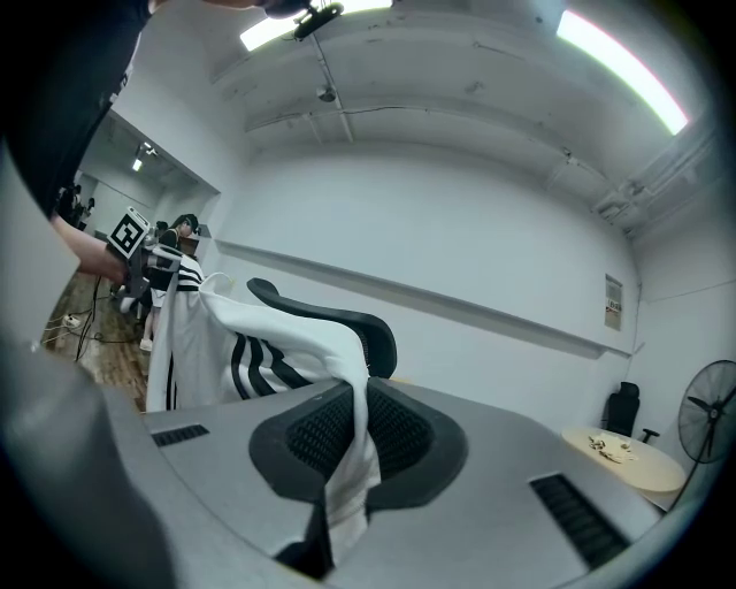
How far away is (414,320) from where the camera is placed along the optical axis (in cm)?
141.3

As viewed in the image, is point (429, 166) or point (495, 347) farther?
point (429, 166)

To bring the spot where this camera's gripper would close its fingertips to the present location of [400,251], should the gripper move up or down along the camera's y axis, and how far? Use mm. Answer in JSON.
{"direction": "up", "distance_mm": 402}

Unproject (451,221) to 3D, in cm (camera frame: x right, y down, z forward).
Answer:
(72.5, -62.7, 138.0)

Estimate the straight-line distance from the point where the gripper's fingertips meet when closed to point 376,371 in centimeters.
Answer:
20.5

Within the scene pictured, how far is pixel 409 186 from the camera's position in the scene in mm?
1508

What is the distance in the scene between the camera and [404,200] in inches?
58.86

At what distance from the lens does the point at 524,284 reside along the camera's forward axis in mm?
1175

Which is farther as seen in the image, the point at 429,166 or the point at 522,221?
the point at 429,166

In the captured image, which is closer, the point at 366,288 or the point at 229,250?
the point at 366,288

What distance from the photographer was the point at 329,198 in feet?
5.451

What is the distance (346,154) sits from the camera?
1.741m

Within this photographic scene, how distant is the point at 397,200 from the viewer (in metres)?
1.509

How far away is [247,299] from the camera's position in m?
1.816

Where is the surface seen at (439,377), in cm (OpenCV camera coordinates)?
(58.6, 70.1, 129.1)

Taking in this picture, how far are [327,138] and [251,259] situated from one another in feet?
6.040

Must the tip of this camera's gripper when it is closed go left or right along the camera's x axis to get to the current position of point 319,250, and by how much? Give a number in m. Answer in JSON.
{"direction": "left", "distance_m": 0.459}

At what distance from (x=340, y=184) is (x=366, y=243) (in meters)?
0.784

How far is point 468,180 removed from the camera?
55.40 inches

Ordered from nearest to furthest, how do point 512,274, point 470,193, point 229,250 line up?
point 512,274 < point 470,193 < point 229,250

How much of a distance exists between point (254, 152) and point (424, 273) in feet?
10.963

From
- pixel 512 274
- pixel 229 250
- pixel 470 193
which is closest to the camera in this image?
pixel 512 274

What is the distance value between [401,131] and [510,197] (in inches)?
52.68

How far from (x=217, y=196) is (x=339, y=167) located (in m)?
1.995

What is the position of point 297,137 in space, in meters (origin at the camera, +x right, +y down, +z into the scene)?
(-1.010, -2.204, 1.874)

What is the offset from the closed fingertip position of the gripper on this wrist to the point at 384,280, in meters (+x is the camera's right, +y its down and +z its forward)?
(0.141, -0.159, 1.330)

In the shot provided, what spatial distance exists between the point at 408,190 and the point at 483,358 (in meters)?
1.648
